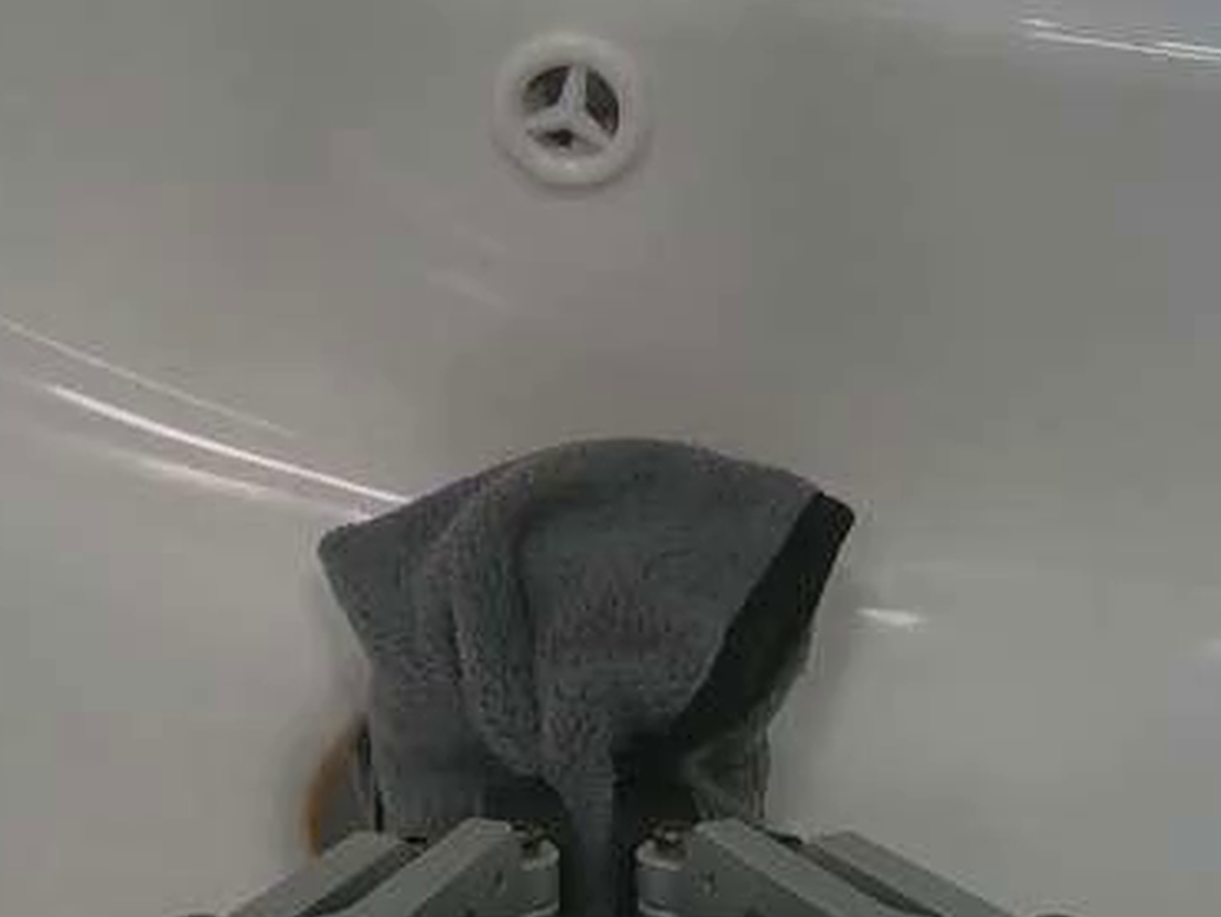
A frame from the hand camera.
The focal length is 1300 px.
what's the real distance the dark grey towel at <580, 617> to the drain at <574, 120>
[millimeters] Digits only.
95
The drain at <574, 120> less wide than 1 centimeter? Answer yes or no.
No.
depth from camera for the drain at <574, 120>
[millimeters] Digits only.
231
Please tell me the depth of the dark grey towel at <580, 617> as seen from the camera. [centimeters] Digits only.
18.8
